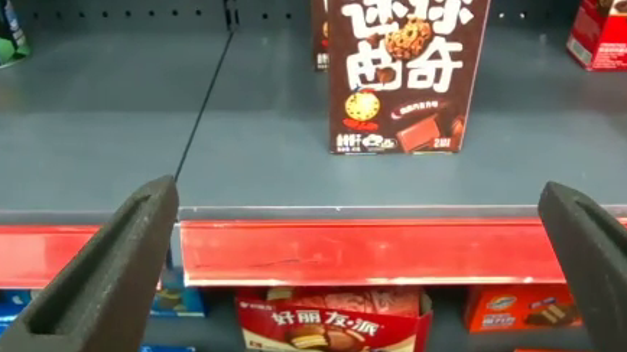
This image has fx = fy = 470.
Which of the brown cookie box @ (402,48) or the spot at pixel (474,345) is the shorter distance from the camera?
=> the brown cookie box @ (402,48)
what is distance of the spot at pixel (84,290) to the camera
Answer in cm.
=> 8.6 centimetres
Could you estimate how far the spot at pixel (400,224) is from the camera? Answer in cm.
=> 28.0 centimetres
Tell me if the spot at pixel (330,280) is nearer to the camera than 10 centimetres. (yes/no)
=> no
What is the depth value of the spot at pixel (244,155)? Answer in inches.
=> 13.2 inches
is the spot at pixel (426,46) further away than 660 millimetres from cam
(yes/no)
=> no
